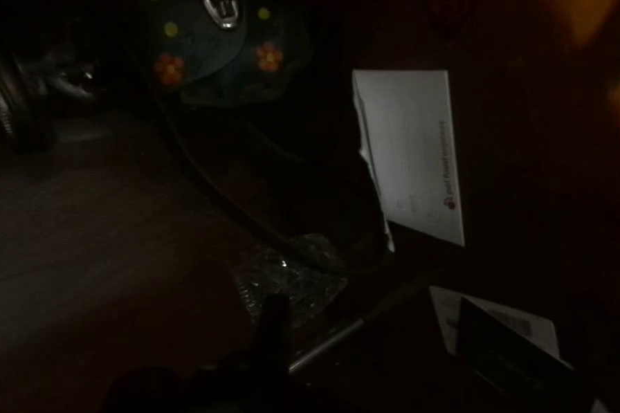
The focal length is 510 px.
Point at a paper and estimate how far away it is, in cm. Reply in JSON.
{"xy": [400, 97], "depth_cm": 25.5}
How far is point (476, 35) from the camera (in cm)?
20.5
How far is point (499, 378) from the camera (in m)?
0.294
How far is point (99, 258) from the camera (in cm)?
36.4
